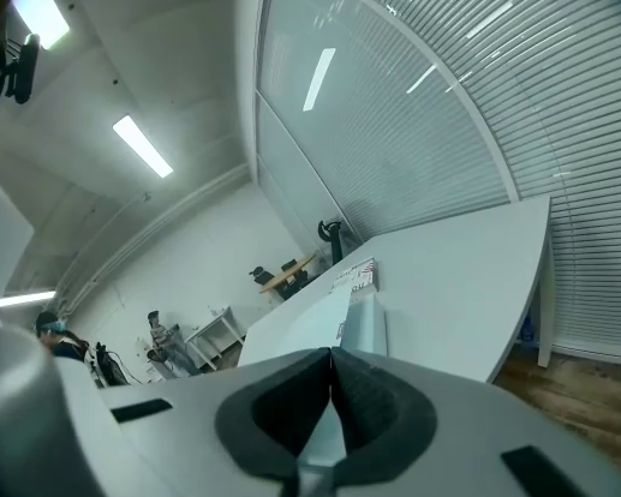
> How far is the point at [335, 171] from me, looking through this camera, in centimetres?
116.8 centimetres
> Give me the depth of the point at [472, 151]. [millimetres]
425 millimetres
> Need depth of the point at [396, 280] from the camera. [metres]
0.472 metres
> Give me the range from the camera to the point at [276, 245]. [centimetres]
351.2 centimetres
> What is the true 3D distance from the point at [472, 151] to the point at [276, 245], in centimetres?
331.1 centimetres
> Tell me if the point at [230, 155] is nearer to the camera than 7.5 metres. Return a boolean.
true
